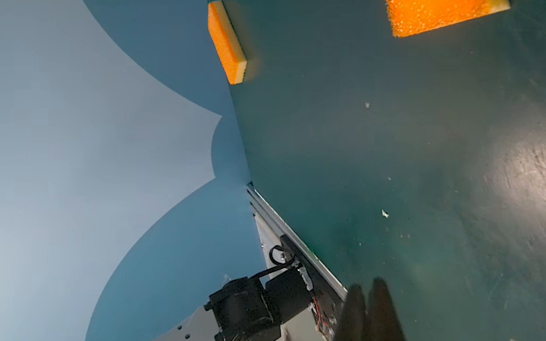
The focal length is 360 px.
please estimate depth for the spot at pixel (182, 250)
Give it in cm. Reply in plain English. The camera is separated from the spot at pixel (182, 250) by 91 centimeters.
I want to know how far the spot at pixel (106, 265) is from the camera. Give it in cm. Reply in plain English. Judging by eye, the spot at pixel (106, 265) is 86 centimeters from the camera.
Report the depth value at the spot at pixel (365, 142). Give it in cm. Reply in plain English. Measured from the camera, the spot at pixel (365, 142) is 32 centimeters away.
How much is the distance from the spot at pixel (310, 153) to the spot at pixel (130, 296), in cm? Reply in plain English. The 3D distance between the spot at pixel (310, 153) and the spot at pixel (130, 296) comes to 60 centimeters.
